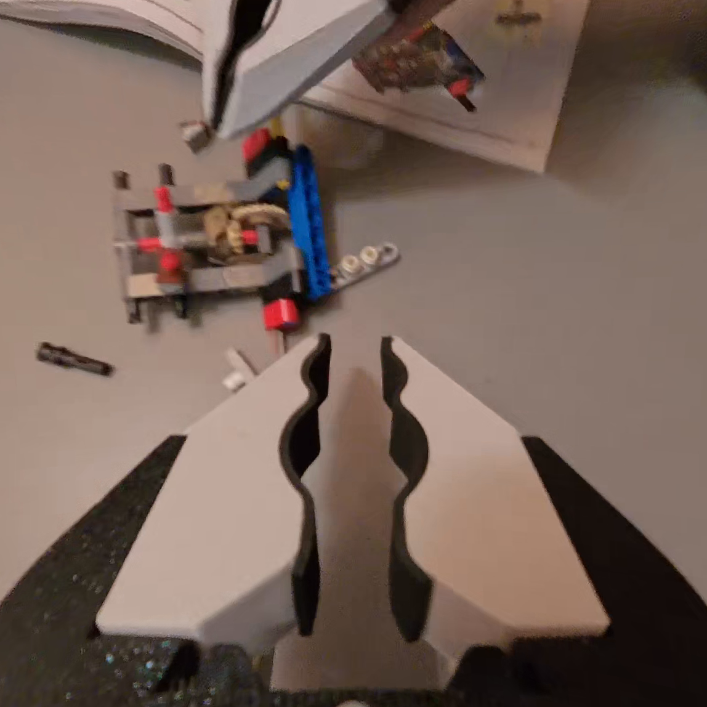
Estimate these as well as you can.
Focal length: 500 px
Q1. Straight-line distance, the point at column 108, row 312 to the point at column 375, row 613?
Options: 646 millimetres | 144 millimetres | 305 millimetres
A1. 144 millimetres

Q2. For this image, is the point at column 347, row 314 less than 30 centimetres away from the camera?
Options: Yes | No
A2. Yes

